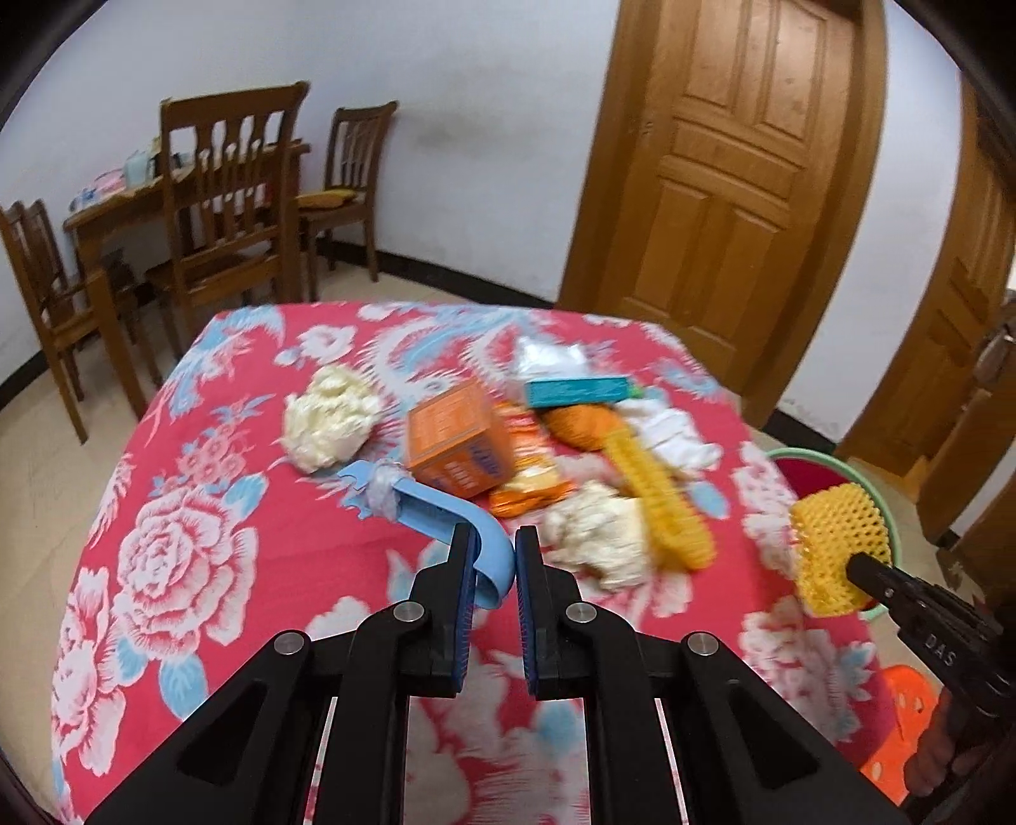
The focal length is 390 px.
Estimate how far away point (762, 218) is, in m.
1.084
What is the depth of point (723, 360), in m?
1.484
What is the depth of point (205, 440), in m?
0.235
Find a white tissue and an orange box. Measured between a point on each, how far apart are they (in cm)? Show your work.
White tissue: at (326, 422), depth ~ 22.7 cm
Orange box: at (456, 442), depth ~ 19.9 cm
Offset across the image ~ 8.6 cm
Depth offset = 22.7 - 19.9 = 2.8 cm
Distance = sqrt(offset across the image**2 + depth offset**2) = sqrt(8.6**2 + 2.8**2) = 9.0 cm
